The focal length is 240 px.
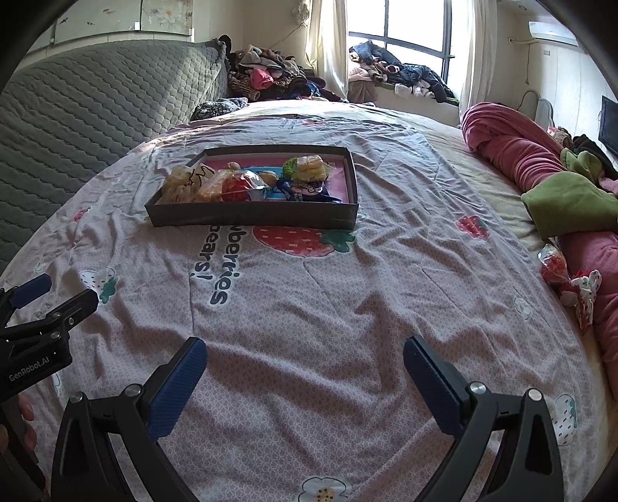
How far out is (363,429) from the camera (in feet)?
0.41

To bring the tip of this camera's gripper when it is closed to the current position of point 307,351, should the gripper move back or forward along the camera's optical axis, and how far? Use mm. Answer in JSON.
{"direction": "forward", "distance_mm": 36}

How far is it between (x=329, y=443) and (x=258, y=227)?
0.25 m

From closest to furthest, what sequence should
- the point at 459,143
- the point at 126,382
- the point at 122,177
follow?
the point at 126,382
the point at 122,177
the point at 459,143

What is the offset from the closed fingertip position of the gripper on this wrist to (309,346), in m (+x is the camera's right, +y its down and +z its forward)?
(0.001, 0.019, 0.039)

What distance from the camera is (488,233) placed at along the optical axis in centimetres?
28.0

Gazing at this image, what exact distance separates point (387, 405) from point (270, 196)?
0.31m

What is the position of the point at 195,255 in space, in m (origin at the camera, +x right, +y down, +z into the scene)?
(-0.129, -0.017, 0.253)

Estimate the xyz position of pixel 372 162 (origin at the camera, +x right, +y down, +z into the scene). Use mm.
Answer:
(132, -218, 432)

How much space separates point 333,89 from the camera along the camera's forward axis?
1.82 meters

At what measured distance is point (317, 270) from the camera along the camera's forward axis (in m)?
0.23

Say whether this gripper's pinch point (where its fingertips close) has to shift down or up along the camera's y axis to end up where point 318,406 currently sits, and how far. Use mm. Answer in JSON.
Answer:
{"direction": "down", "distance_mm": 52}

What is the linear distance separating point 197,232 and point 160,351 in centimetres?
17.7

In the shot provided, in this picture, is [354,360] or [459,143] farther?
[459,143]

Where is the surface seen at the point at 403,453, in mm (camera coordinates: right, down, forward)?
(59, 113, 105)

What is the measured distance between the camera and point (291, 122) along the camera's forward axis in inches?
27.20

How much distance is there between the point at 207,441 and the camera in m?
0.11

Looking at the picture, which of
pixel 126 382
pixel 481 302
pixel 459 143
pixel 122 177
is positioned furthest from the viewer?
pixel 459 143

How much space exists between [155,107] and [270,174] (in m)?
0.94

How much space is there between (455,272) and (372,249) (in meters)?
0.10

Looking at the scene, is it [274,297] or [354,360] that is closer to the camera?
[354,360]

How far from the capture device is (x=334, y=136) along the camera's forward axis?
54.4 centimetres

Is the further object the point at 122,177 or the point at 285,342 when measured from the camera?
the point at 122,177

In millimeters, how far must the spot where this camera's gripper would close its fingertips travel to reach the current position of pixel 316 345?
44

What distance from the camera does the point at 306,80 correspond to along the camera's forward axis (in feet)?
4.74

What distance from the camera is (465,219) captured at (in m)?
0.31

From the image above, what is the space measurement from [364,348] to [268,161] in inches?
15.88
